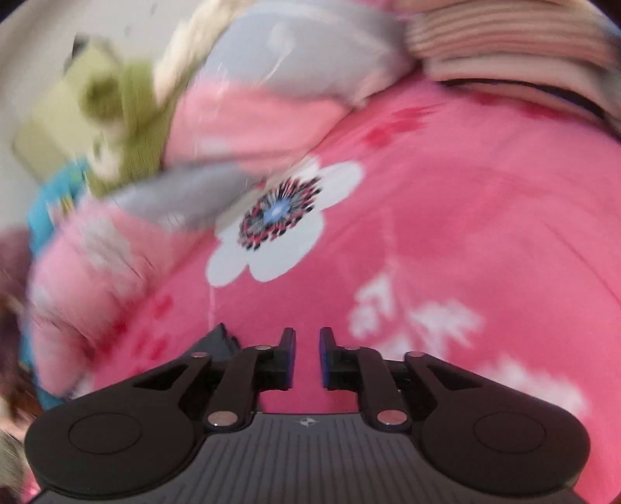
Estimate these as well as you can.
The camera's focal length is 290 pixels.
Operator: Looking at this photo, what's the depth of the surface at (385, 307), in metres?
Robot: approx. 0.184 metres
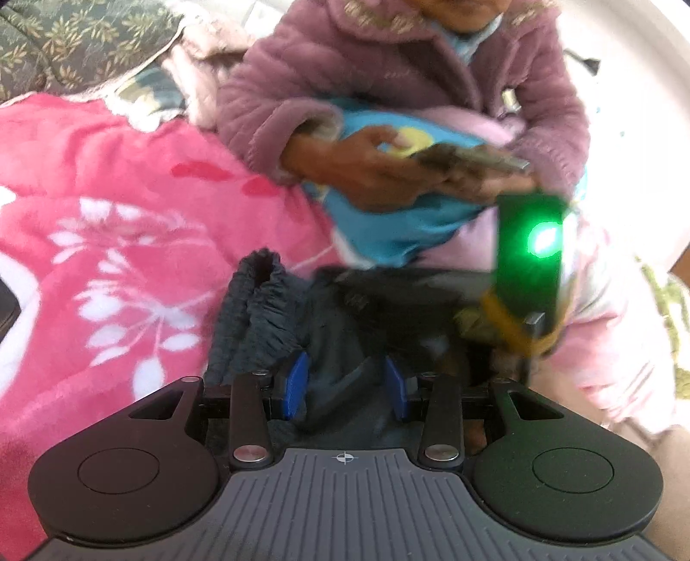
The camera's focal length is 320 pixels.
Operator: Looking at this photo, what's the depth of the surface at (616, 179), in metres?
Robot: approx. 1.658 metres
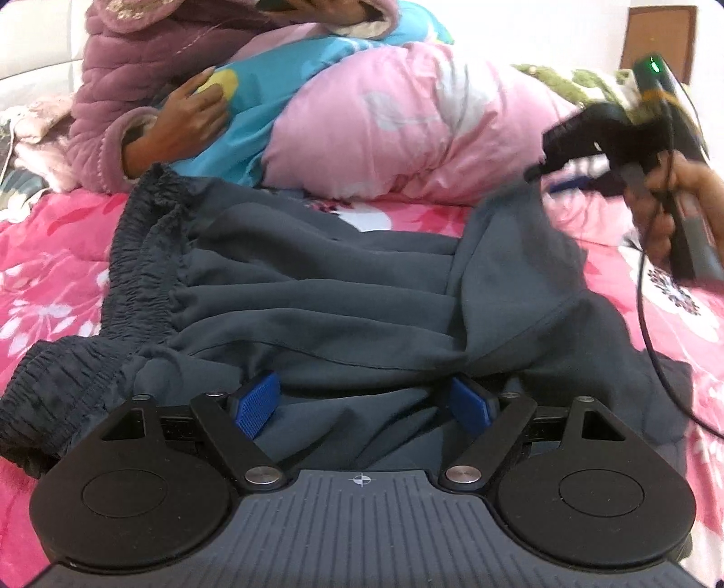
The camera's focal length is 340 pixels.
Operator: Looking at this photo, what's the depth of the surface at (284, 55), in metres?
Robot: approx. 0.328 metres
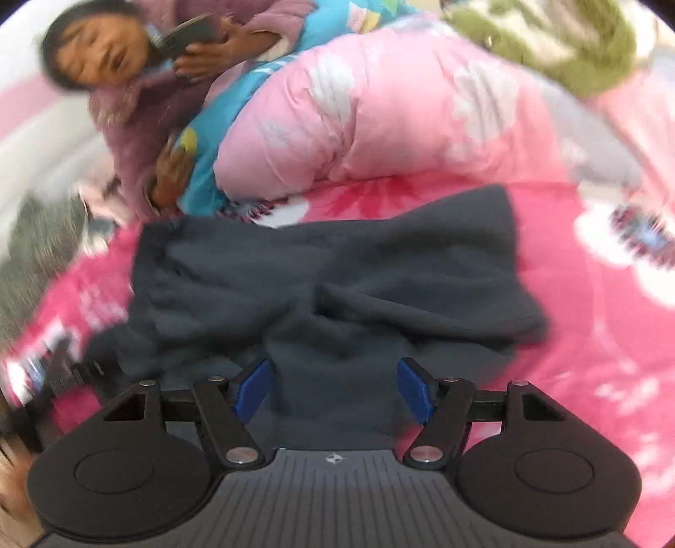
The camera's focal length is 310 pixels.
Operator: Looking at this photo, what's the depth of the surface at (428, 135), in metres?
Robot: approx. 0.344 metres
